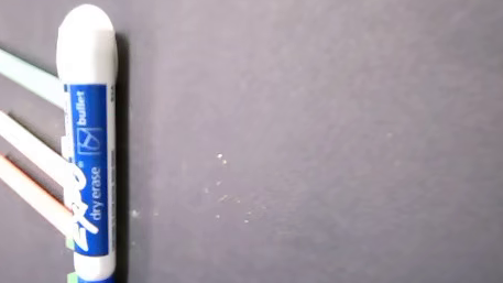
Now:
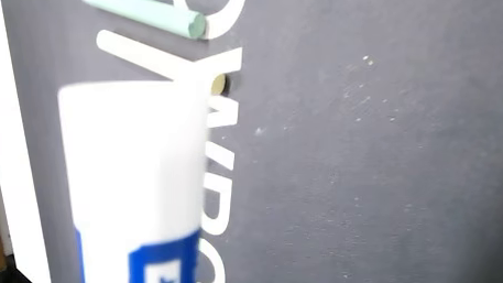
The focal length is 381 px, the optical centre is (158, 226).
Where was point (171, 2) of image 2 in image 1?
[57, 73]
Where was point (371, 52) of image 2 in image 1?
[225, 149]
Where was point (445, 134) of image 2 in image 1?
[292, 243]
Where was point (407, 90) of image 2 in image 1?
[257, 194]
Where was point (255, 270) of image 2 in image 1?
out of view
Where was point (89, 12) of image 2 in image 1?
out of view
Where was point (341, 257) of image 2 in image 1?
out of view
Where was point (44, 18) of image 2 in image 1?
out of view
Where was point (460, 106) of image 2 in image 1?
[304, 217]
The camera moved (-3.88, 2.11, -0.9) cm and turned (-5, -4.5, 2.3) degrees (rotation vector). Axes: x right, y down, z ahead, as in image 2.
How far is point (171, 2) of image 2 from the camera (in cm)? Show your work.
Match in image 1: (57, 73)
Lens distortion: small
Corrected for the turn = (57, 73) rotated by (5, 4.5, -2.3) degrees = (78, 40)
Shift in x = 78 - 171 = -93 px
Pixels from centre = 78 - 158 = -80 px
Depth = (focal length * move right - pixels from centre * move ahead) / shift = (381 * (-3.88) - (-80) * (-0.9)) / (-93) = (-1478.28 - 72) / (-93) = -1550.28 / (-93) = 16.7 cm
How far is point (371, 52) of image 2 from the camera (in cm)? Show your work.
Match in image 1: (225, 149)
Lens distortion: small
Corrected for the turn = (225, 149) rotated by (5, 4.5, -2.3) degrees = (254, 109)
Shift in x = 254 - 371 = -117 px
Pixels from centre = 254 - 158 = 96 px
Depth = (focal length * move right - pixels from centre * move ahead) / shift = (381 * (-3.88) - 96 * (-0.9)) / (-117) = (-1478.28 - (-86.4)) / (-117) = -1391.88 / (-117) = 11.9 cm
